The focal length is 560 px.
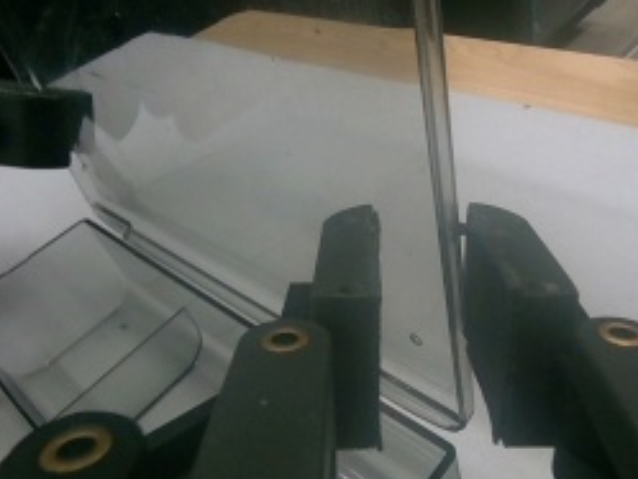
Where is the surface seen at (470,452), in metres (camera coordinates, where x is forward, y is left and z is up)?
(0.162, -0.046, -0.064)

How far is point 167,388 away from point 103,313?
2.34 inches

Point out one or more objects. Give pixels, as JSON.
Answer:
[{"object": "lid", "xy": [262, 170]}]

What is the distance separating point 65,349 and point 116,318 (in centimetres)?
2.3

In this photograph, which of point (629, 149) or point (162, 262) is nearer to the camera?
point (162, 262)

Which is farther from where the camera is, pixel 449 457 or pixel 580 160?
pixel 580 160

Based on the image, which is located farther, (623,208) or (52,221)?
(52,221)

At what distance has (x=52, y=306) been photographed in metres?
0.235

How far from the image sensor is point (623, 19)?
5.354 feet

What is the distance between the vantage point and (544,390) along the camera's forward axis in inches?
2.89

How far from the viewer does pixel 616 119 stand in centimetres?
29.5

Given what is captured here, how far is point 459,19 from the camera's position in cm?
141.7

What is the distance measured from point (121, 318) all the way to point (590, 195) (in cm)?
20.9

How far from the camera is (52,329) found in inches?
9.39

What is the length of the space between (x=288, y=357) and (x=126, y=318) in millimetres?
200

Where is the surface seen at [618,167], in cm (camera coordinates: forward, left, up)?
(23.5, -13.3, 3.2)

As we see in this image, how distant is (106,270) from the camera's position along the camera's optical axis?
9.69 inches

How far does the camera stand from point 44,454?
58mm
